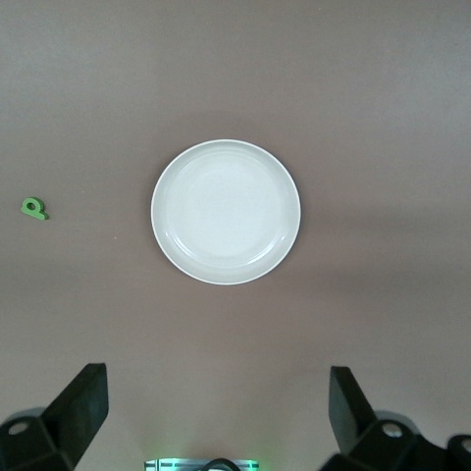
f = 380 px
the beige plate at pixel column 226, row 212 depth from viewpoint (cm):
52.2
Wrist camera up/down from the gripper's centerline toward the beige plate:
up
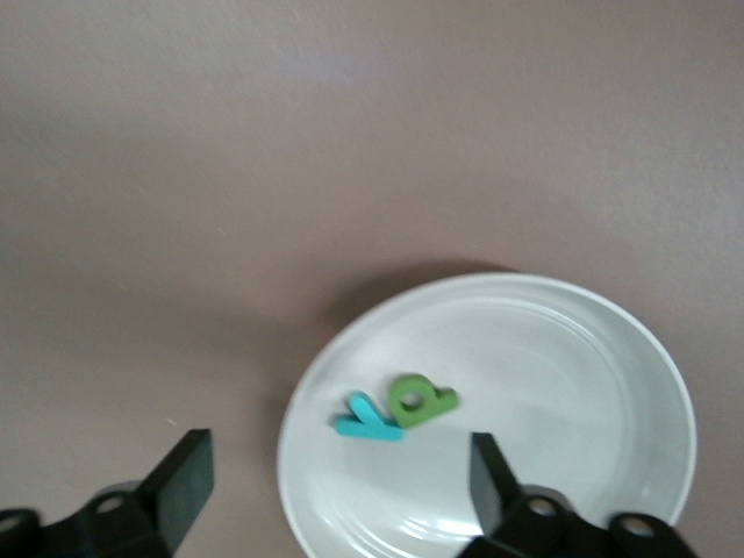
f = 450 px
the beige plate at pixel column 605, row 350 depth from viewpoint (cm):
21.3
Wrist camera up/down from the gripper's centerline toward the beige plate at pixel column 605, row 350:
up
